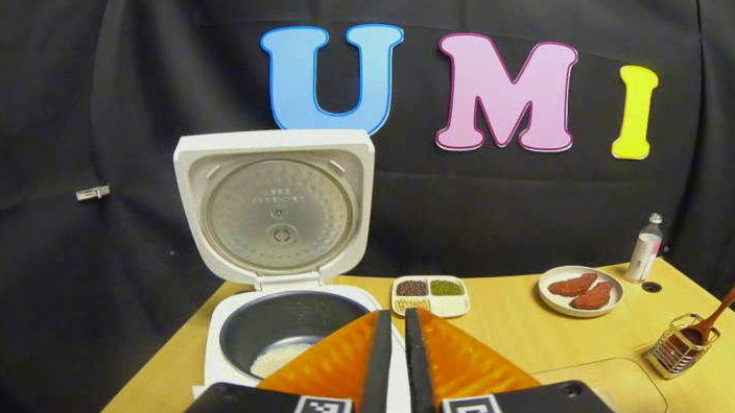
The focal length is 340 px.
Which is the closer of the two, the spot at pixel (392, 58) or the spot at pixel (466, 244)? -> The spot at pixel (392, 58) is nearer.
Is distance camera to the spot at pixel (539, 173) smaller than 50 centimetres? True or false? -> false
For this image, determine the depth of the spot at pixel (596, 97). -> Around 68 centimetres.
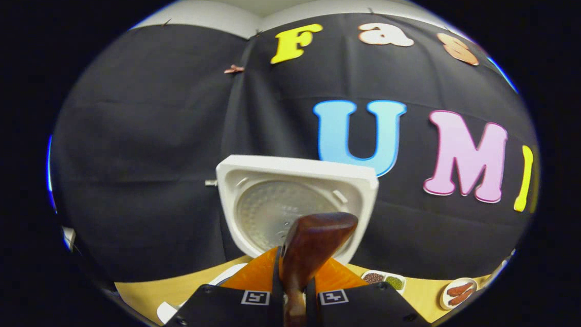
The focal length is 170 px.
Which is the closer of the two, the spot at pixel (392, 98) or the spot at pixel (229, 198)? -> The spot at pixel (229, 198) is nearer.
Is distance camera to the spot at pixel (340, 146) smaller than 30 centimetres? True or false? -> false
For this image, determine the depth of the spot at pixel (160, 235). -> Around 63 centimetres.
